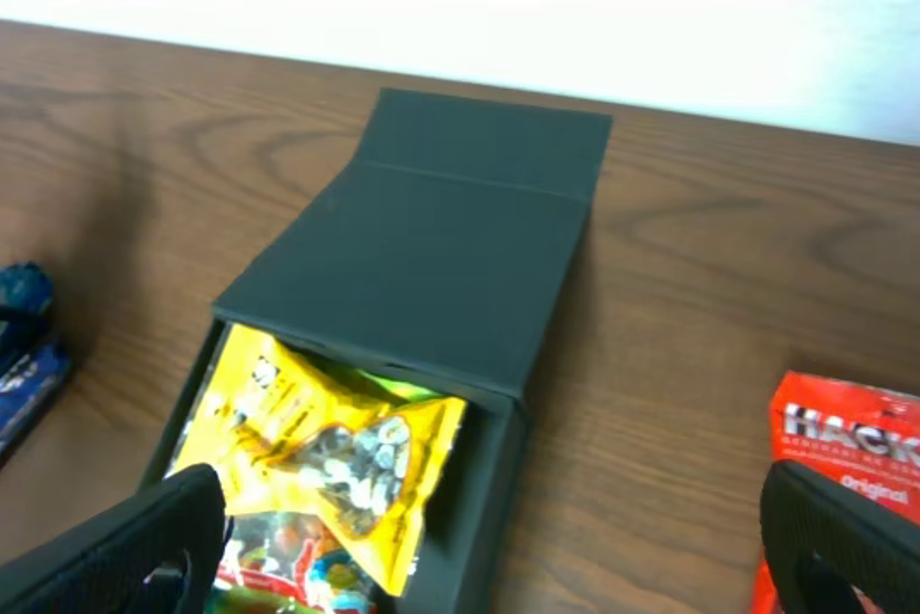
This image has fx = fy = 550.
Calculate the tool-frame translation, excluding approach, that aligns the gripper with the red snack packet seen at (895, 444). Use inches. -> right 8.7 and down 4.8
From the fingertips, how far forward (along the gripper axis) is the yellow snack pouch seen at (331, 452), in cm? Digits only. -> 18.2
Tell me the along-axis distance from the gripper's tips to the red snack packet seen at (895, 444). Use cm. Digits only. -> 16.8
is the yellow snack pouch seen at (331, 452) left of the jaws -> Yes.
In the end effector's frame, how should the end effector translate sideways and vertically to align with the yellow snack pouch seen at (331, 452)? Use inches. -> left 3.5 and down 5.5
